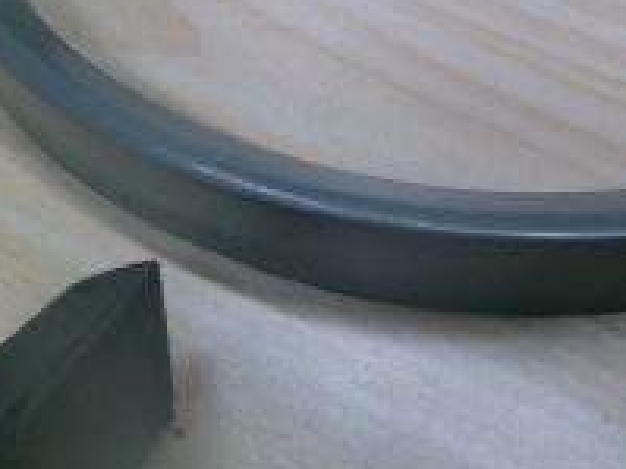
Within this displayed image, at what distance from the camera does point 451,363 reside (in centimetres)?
10.3

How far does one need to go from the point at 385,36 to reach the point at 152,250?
0.208ft

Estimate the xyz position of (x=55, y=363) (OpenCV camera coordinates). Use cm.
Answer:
(-2.4, 1.2, 6.7)

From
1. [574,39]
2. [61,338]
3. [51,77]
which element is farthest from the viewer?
[574,39]

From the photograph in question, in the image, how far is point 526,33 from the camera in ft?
0.449

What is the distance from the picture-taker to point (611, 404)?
0.098m

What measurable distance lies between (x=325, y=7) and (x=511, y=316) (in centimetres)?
7.7

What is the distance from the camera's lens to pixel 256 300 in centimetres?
11.2

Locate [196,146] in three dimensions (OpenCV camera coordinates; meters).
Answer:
(-0.017, -0.013, 0.104)

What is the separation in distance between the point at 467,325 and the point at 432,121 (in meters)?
0.042

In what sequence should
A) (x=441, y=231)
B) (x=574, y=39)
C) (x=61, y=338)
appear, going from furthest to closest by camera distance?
1. (x=574, y=39)
2. (x=441, y=231)
3. (x=61, y=338)

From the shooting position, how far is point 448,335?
0.106 metres

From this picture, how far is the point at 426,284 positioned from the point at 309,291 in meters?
0.020

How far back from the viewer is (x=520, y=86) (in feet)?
0.426

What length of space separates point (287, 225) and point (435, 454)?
4.0cm

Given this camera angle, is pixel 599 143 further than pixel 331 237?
Yes

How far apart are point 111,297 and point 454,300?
0.051 m

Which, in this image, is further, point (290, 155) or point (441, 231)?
point (290, 155)

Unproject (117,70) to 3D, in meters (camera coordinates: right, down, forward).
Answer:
(-0.038, -0.032, 0.140)

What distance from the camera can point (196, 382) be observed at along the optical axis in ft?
0.347

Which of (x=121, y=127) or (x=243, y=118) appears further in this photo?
(x=243, y=118)

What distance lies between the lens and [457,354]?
0.341 ft

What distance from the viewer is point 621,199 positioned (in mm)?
94
